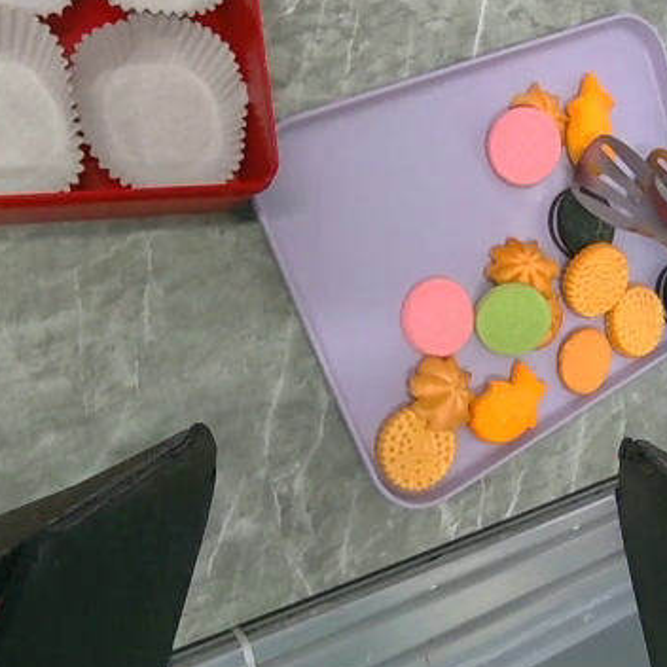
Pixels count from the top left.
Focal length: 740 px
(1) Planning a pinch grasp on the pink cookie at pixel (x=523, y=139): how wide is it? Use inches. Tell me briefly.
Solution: About 1.8 inches, judging by the image.
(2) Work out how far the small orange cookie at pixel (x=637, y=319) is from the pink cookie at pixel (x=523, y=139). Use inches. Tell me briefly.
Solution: Estimated: 5.6 inches.
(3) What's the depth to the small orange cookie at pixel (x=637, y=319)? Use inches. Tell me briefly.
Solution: Maybe 19.3 inches.
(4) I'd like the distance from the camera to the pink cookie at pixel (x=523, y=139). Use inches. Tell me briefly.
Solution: About 17.2 inches.
